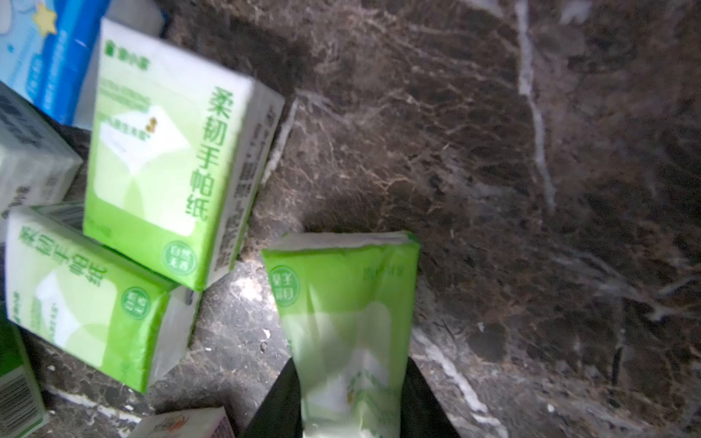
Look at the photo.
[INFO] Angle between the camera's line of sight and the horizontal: 77°
